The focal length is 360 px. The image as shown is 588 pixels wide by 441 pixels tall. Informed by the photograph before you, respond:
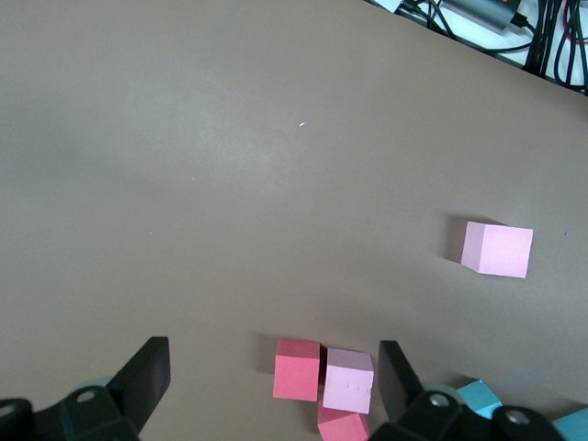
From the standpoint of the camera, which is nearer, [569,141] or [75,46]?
[569,141]

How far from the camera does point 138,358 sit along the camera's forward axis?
0.13 meters

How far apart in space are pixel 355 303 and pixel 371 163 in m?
0.21

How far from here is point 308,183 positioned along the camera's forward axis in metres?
0.52

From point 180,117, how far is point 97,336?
37.1cm

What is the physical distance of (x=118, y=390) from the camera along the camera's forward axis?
114mm

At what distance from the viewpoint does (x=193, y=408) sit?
1.831ft

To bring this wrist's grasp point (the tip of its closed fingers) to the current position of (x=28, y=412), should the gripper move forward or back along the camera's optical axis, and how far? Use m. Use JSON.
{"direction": "back", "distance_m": 0.065}

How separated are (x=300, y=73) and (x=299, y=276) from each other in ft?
0.97

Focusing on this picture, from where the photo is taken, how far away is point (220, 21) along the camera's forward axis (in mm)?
519

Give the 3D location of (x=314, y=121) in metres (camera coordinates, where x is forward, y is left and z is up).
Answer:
(0.517, -0.026, 0.149)

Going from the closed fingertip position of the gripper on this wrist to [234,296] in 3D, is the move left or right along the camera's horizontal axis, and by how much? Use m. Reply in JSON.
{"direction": "left", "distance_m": 0.084}

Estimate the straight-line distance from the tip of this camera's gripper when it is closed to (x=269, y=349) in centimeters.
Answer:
40.1

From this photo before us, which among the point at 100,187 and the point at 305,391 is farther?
the point at 100,187

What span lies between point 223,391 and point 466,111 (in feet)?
1.81

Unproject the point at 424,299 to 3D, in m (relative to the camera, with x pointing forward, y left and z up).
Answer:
(0.519, -0.187, -0.111)

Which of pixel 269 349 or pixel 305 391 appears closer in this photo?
pixel 305 391

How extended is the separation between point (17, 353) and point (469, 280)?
0.72m

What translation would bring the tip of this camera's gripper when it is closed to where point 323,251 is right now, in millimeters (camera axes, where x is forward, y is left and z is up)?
(363, -50, 23)

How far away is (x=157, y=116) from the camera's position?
1.754 feet

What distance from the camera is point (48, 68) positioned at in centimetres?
54.4

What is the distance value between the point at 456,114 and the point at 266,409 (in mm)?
521

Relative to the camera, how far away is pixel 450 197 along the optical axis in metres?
0.51

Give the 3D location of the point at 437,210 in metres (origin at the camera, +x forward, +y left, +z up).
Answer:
(0.510, -0.202, 0.019)

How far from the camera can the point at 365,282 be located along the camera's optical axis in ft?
1.72
